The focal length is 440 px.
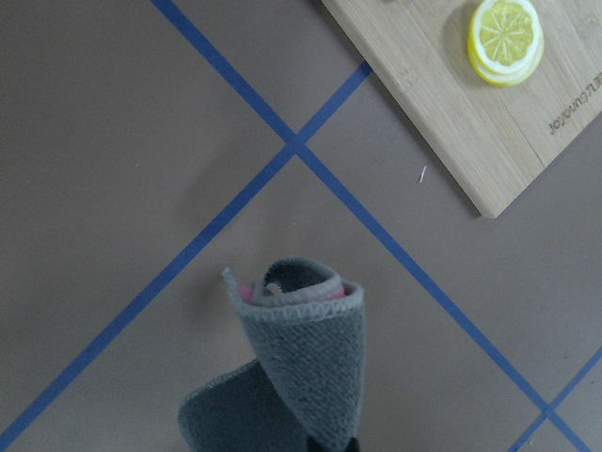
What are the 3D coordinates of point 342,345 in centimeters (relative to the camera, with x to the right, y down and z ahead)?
(1.8, 4.9, 18.6)

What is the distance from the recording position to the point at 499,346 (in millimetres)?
420

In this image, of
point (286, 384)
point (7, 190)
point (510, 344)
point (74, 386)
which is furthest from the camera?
point (510, 344)

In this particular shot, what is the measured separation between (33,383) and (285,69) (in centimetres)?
28.9

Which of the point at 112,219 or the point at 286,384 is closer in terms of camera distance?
the point at 286,384

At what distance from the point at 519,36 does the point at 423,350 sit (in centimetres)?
26.9

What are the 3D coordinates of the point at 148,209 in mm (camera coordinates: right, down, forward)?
(-108, -13, 310)

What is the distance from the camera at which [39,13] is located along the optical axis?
0.268 metres

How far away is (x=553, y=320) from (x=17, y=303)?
46.5 centimetres

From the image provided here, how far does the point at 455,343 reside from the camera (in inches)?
15.96

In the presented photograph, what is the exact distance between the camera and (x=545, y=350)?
1.433 ft

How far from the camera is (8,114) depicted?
0.275 meters

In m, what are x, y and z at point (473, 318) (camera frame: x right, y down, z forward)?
(0.159, 0.083, 0.405)

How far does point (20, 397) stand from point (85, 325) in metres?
0.069

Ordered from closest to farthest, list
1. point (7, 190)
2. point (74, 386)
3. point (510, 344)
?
1. point (7, 190)
2. point (74, 386)
3. point (510, 344)

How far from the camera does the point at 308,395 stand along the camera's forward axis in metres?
0.182

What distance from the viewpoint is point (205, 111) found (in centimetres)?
30.6

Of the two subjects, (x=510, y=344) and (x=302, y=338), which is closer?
(x=302, y=338)

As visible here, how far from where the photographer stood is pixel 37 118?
0.918 feet

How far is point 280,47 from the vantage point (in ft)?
1.020

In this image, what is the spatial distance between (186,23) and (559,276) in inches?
15.58

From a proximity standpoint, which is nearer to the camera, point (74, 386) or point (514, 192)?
point (74, 386)

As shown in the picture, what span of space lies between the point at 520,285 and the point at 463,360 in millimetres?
88
